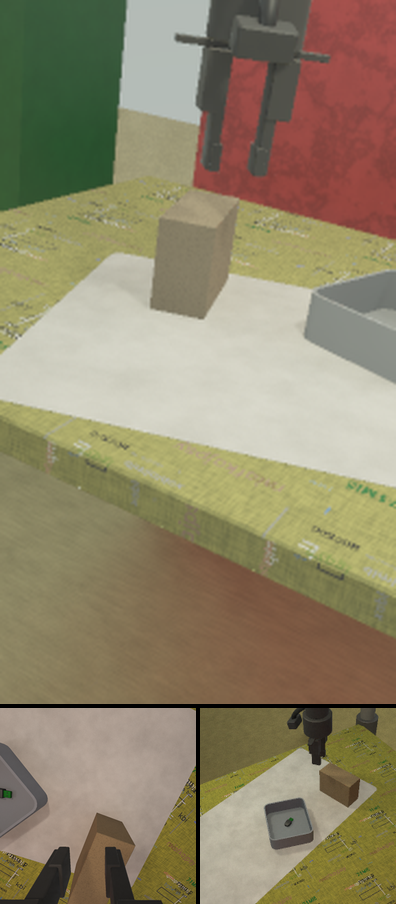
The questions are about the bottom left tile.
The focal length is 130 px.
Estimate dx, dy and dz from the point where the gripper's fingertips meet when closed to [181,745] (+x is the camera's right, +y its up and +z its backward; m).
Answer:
(0.150, 0.149, -0.111)

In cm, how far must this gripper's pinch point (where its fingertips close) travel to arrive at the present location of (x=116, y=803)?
14.9

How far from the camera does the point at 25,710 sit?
0.207m

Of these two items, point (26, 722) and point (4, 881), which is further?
point (4, 881)

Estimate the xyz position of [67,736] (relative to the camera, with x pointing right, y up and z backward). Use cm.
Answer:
(-5.0, 11.5, -21.7)

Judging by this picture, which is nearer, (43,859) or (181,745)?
(181,745)

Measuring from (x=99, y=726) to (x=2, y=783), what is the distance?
19.3 cm

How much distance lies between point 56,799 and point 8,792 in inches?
3.19

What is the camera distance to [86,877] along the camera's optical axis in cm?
17.5

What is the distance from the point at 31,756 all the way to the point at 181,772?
264 millimetres

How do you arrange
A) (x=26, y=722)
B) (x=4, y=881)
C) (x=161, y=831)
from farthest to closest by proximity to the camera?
(x=4, y=881) > (x=161, y=831) > (x=26, y=722)

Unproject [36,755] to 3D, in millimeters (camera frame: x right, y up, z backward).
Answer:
(-105, 86, -223)

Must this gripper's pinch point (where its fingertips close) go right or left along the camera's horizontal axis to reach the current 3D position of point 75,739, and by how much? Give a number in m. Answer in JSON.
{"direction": "left", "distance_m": 0.029}

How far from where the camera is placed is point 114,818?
250 mm

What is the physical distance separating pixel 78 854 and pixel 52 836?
63 mm

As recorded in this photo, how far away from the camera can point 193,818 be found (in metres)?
0.253

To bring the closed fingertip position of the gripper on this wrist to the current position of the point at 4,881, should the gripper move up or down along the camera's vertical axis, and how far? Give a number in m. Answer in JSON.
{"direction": "down", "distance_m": 0.116}

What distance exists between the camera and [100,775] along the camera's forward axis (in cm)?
23.2

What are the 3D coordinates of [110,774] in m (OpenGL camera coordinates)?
(0.022, 0.056, -0.232)

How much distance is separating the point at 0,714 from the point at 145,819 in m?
0.303

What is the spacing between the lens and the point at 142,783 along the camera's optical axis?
236 millimetres

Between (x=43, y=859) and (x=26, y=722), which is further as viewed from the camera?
(x=43, y=859)

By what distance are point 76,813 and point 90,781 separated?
67 millimetres

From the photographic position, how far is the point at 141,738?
219mm

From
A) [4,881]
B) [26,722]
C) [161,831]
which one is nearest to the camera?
[26,722]

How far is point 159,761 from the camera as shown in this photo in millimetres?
228

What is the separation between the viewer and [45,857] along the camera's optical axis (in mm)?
268
